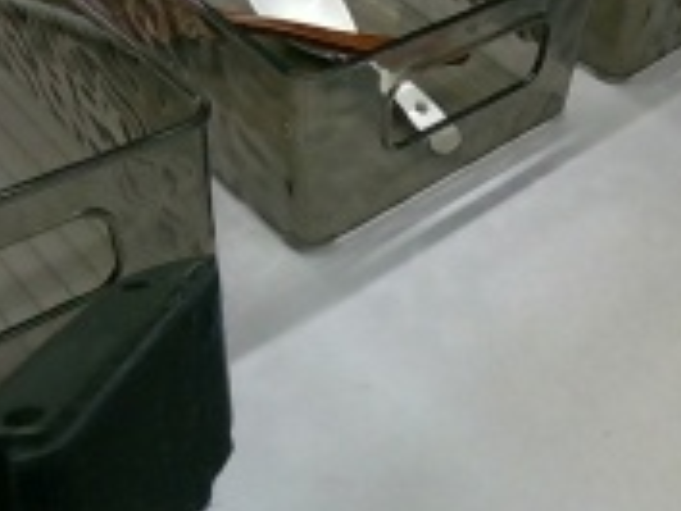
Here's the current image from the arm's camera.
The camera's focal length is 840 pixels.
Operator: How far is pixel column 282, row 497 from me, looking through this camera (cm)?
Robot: Approximately 23.9 cm.
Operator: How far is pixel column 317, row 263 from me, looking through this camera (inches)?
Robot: About 11.9 in.
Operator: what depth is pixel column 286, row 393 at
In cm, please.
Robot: That's 26.4 cm.
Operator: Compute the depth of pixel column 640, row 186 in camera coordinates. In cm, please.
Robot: Pixel column 640, row 186 sits about 33.5 cm away.
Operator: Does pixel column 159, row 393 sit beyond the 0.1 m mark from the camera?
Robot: No
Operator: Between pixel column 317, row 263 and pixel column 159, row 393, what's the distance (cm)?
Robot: About 22.0 cm apart.
